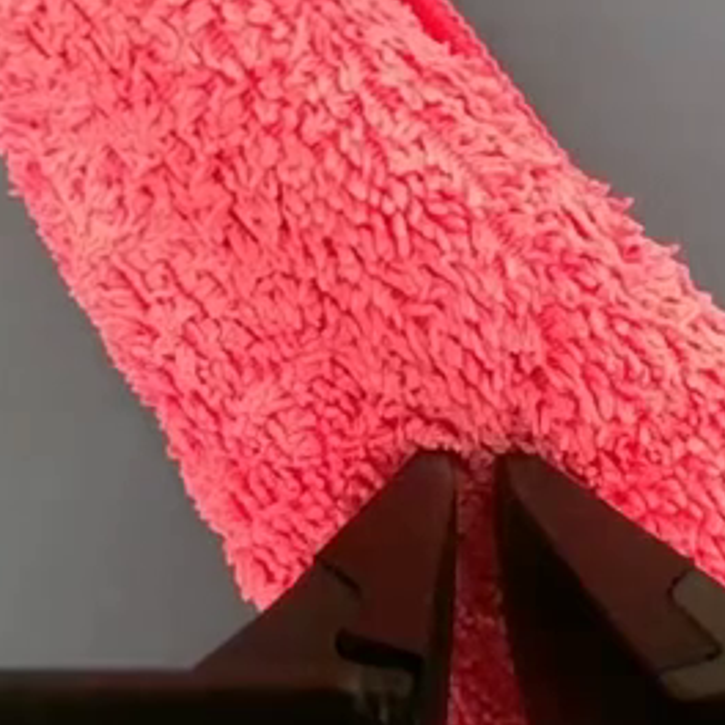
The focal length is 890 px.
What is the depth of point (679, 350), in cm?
10.8
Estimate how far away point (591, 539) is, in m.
0.079
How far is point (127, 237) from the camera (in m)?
0.116
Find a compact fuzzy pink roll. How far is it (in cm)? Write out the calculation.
Position in the image: (383, 254)
Edge pixels: (131, 387), (540, 123)
Apparent size = sqrt((540 - 131)**2 + (387 - 123)**2) = 487 px
True size ~ 6.4 cm
Depth = focal length * true size / apparent size = 890 * 6.4 / 487 = 11.7 cm
